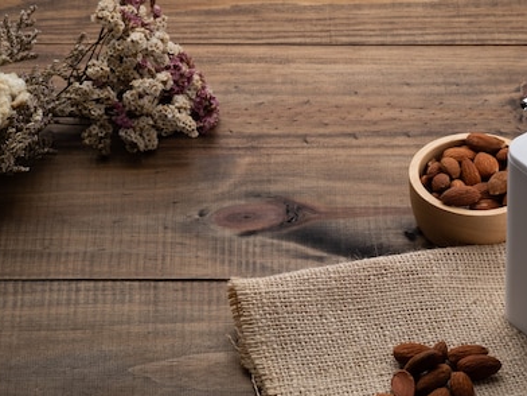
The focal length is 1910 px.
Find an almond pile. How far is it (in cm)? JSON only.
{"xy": [434, 377], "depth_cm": 103.1}
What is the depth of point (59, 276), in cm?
111.5
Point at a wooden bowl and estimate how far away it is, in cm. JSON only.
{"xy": [449, 216], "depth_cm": 110.1}
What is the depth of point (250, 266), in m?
1.121
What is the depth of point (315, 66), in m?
1.258
